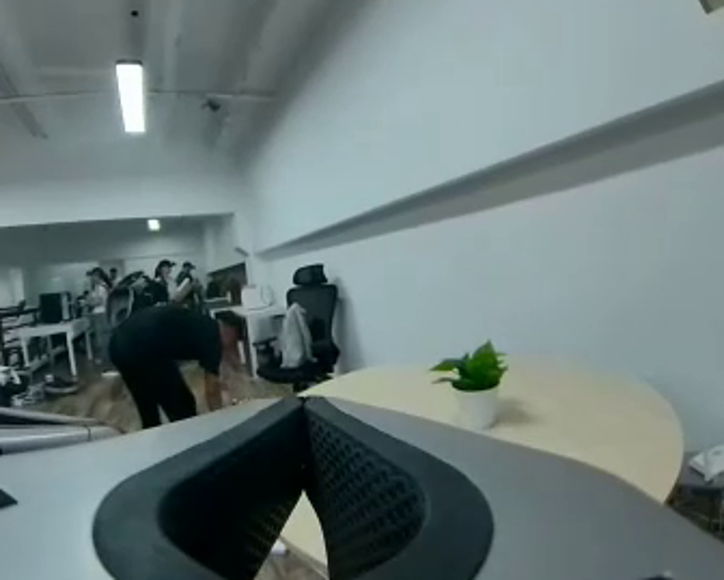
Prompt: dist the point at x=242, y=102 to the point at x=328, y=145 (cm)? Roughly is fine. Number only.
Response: 163

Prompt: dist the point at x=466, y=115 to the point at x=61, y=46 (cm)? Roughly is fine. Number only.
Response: 348

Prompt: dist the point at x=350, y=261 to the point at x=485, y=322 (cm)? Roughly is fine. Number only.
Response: 126

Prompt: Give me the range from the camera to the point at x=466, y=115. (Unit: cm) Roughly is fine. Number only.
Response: 134

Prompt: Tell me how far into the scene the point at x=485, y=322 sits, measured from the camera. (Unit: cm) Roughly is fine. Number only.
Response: 166

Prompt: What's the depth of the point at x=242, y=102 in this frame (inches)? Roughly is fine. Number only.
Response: 121

